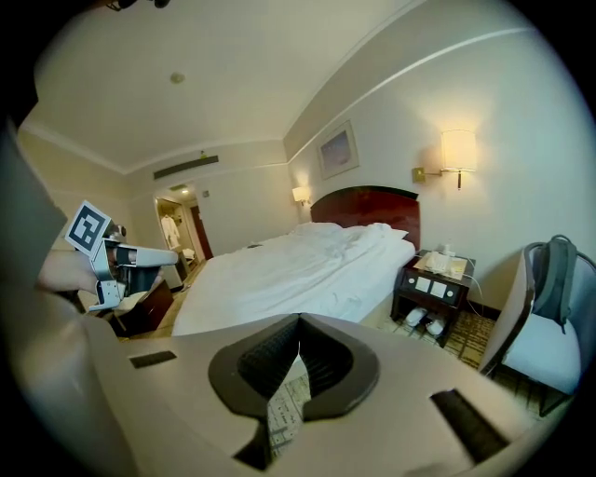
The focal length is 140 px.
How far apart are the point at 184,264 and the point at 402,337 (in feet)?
14.33

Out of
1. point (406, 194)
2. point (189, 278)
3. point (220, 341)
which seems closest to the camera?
point (220, 341)

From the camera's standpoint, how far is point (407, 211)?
115.0 centimetres

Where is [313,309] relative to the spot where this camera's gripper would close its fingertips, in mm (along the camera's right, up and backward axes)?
(82, -280, -560)

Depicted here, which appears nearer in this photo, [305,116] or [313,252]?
[313,252]

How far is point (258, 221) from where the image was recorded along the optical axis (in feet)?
10.11

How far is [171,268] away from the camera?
95.70 inches

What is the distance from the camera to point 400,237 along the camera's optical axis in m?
1.21

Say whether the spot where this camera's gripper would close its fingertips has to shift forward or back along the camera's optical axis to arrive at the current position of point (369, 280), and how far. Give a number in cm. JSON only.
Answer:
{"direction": "forward", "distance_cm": 70.6}

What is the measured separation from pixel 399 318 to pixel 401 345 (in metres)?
1.44

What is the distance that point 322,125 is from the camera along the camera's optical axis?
176.5 cm

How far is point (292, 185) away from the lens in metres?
3.28

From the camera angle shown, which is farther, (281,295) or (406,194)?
(406,194)

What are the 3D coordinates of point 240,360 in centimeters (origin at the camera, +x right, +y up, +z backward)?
(-2.7, -5.5, -5.2)

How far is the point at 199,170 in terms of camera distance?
2394 mm

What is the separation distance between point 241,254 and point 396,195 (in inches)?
78.76

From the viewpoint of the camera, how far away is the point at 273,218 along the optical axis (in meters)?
3.22

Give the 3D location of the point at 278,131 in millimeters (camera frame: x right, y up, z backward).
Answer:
(-437, 2498, -2660)

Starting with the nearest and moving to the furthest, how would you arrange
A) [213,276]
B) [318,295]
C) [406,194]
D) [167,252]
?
1. [167,252]
2. [318,295]
3. [406,194]
4. [213,276]

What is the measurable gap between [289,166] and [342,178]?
6.048 ft

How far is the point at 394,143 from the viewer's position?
1.04 meters

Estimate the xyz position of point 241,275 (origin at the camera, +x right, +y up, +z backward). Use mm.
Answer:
(-499, -281, -1174)

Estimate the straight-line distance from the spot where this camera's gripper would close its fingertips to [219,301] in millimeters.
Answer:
959

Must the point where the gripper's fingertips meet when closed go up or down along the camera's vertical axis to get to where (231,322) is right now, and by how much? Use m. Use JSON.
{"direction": "down", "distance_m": 0.351}

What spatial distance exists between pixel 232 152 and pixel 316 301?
3358 mm

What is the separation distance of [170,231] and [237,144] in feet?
8.83

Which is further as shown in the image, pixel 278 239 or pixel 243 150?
pixel 243 150
